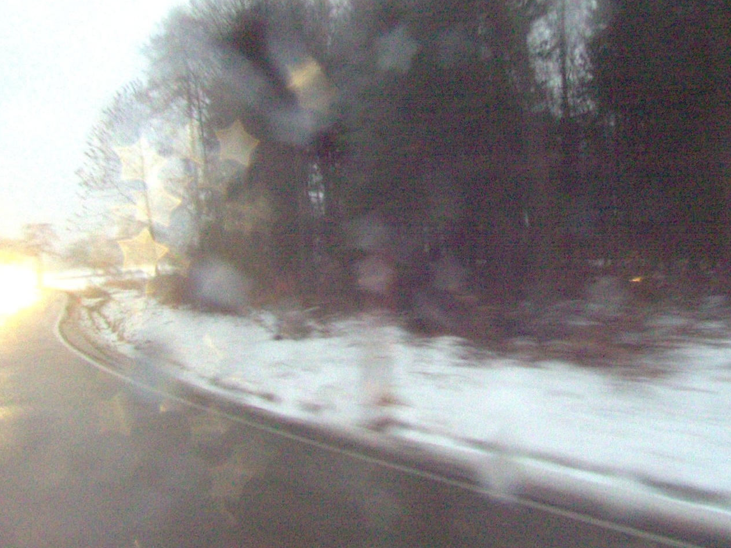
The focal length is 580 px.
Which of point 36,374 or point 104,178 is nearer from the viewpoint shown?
point 36,374

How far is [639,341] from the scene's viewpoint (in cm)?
830

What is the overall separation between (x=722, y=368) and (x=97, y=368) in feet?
34.6

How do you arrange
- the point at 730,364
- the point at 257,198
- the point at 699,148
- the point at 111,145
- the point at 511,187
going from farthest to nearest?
the point at 111,145 > the point at 257,198 > the point at 699,148 > the point at 511,187 > the point at 730,364

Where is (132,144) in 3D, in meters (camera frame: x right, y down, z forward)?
(-14.09, -7.65, 36.36)

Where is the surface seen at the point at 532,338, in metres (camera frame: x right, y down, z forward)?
(3.17, 1.18, 10.73)

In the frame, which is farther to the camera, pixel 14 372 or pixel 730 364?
pixel 14 372

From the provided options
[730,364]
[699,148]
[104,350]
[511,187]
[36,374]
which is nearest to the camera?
[730,364]

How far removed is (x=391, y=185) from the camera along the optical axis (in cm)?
1415

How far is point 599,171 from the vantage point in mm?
22439

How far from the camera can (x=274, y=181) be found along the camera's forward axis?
21.8m

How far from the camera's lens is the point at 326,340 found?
13.1 meters

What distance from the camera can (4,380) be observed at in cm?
965

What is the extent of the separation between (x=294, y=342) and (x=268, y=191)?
1011cm

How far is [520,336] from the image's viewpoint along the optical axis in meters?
12.5

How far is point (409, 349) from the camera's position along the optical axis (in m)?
10.9

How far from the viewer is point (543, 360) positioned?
921 cm

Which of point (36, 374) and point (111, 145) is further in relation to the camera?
point (111, 145)

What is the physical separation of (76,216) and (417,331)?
28093 millimetres

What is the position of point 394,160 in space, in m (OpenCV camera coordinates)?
(0.73, -2.67, 13.97)

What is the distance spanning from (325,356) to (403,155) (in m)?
5.52

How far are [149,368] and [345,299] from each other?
6959 millimetres

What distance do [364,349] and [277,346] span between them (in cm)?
258
